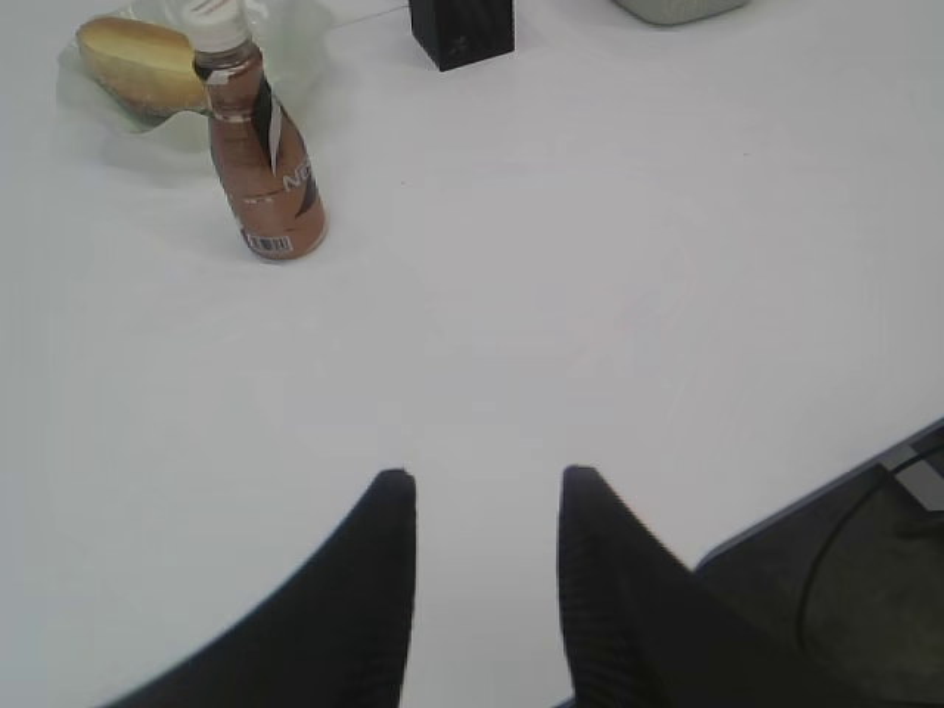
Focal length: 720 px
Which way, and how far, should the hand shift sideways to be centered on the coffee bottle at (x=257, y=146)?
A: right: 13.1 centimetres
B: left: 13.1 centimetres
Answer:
B
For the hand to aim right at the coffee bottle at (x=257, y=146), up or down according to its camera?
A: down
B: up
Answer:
B
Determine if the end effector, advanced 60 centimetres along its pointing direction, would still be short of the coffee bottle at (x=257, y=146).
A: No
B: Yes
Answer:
A
